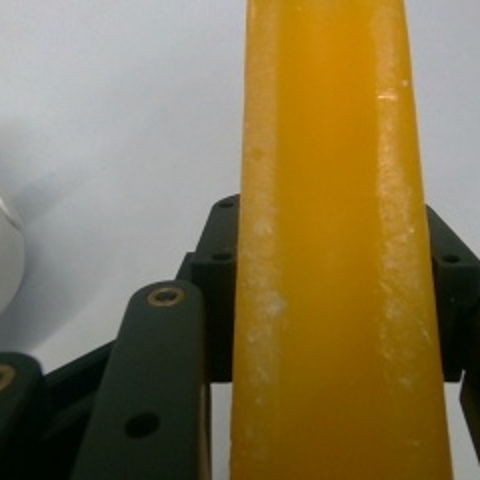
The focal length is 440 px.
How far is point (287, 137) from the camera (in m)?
0.079
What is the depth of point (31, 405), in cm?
5.7
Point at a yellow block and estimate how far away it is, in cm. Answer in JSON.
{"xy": [339, 415], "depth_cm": 6.7}
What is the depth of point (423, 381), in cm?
6.8
